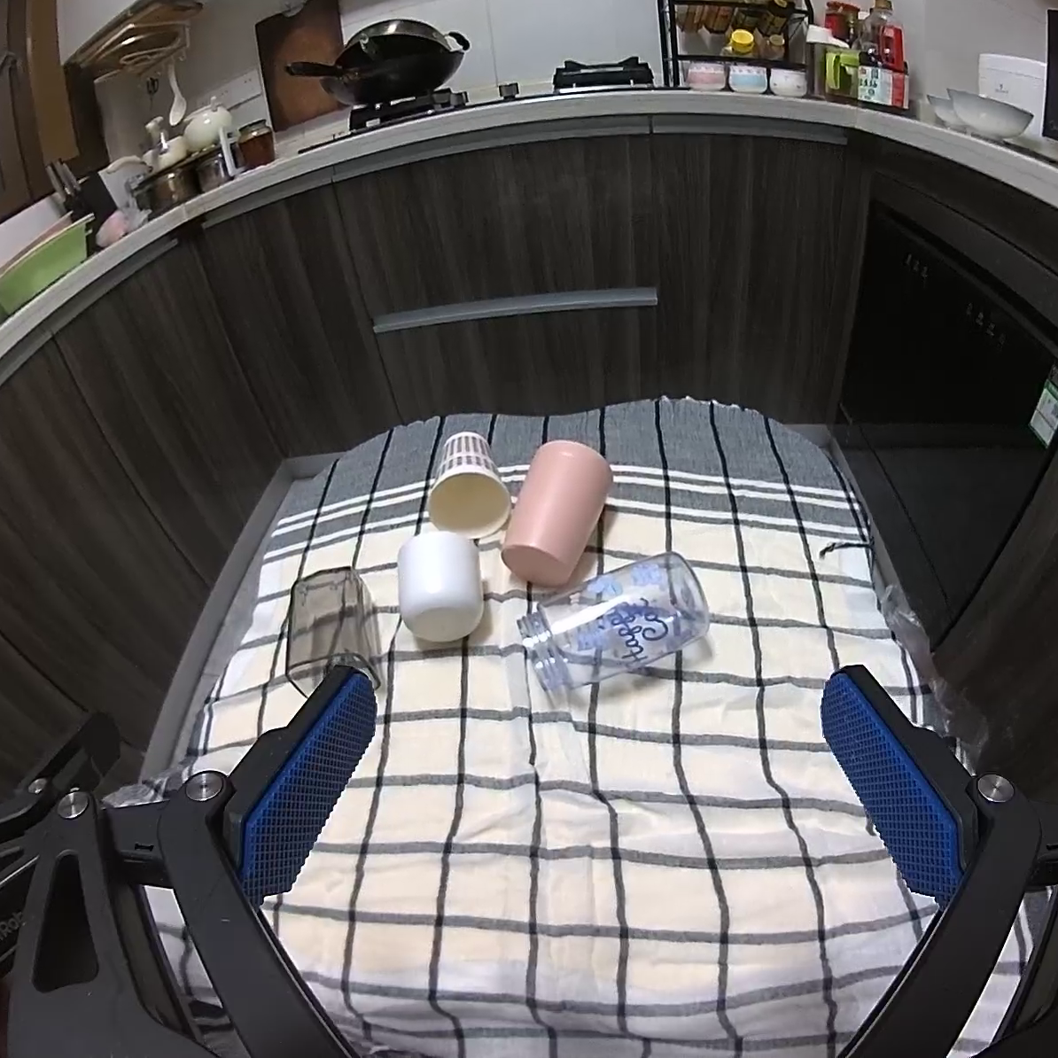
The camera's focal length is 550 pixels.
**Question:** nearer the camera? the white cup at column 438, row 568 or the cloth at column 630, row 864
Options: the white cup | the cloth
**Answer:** the cloth

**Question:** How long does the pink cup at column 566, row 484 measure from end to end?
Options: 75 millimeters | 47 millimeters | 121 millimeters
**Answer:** 121 millimeters

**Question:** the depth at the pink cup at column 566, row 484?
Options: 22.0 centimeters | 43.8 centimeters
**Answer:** 43.8 centimeters

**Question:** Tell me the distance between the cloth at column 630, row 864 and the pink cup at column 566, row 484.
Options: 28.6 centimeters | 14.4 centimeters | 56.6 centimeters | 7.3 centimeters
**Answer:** 28.6 centimeters

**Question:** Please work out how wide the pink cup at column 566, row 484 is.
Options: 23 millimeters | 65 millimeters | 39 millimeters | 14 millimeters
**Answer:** 65 millimeters

